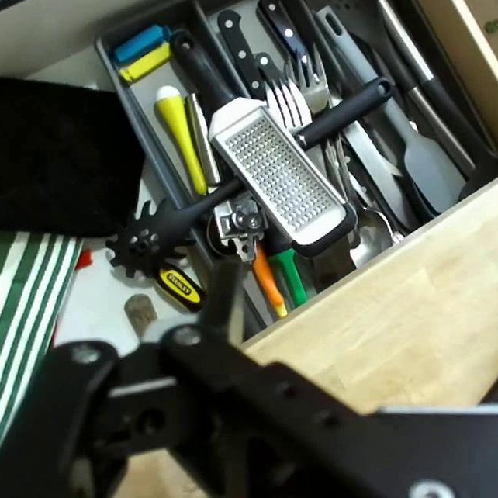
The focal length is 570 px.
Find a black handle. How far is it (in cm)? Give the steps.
Position in the image: (186, 49)
Endpoints: (177, 33), (224, 106)
Apparent size = sqrt((224 - 177)^2 + (106 - 33)^2) = 87 px
True size ≈ 8.8 cm
Depth = focal length * true size / apparent size = 570 * 8.8 / 87 = 57.7 cm
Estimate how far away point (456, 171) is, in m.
0.63
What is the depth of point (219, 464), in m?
0.10
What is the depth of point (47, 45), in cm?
53.6
